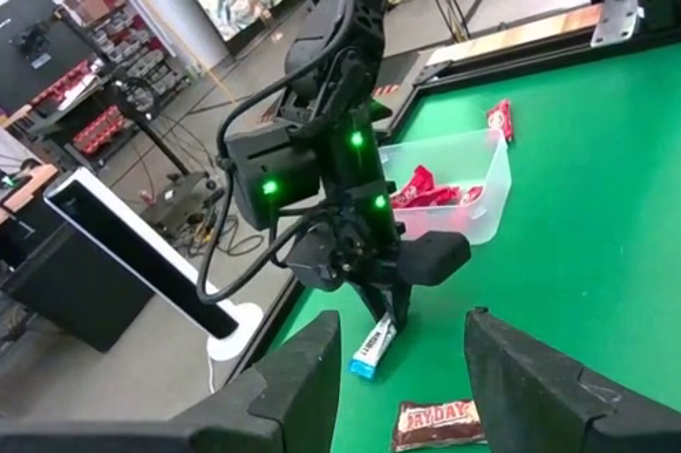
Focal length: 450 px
What forward distance along the tool axis separates the fingertips from the brown PayDay bar, in inches?

7.1 inches

how much sideways and how much vertical for the gripper to target the brown PayDay bar
[inches]

Right: 2.0 inches, down: 7.4 inches

